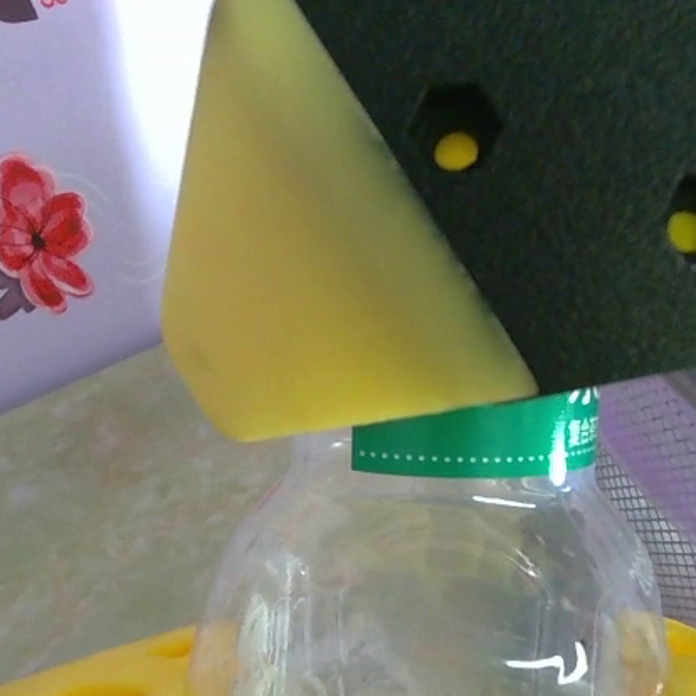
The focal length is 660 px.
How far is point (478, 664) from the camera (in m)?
0.069
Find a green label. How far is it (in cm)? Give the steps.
Location: (540, 436)
Opposite edges: (354, 468), (596, 428)
Apparent span = sqrt((596 - 354)^2 + (468 - 428)^2) = 245 px
Physical span: about 3.1 cm
Depth = focal length * physical span / apparent span = 660 * 3.1 / 245 = 8.4 cm
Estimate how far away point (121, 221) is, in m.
0.510
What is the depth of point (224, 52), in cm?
4.6
